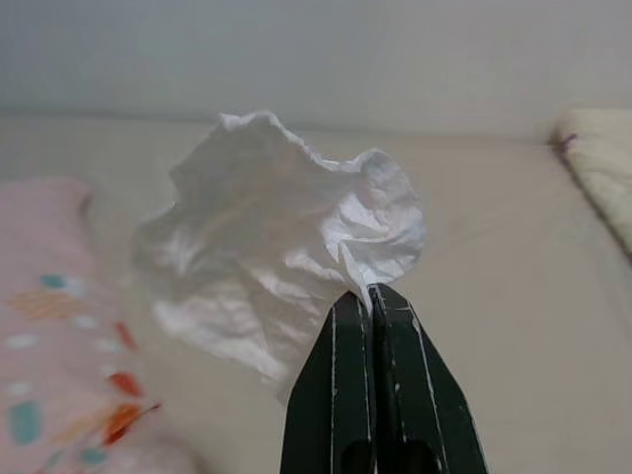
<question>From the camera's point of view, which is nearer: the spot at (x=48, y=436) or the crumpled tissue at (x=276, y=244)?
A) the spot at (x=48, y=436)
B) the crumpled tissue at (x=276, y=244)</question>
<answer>B)</answer>
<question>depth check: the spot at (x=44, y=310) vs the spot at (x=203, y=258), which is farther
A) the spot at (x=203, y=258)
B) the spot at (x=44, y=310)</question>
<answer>B)</answer>
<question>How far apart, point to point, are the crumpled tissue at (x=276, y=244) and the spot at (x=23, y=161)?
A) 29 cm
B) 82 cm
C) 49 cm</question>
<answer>B)</answer>
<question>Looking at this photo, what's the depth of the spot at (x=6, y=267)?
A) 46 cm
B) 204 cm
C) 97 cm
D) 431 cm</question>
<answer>A)</answer>
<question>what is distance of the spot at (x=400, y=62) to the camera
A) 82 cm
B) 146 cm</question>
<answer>A)</answer>
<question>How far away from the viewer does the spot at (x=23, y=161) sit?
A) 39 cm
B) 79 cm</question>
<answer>B)</answer>
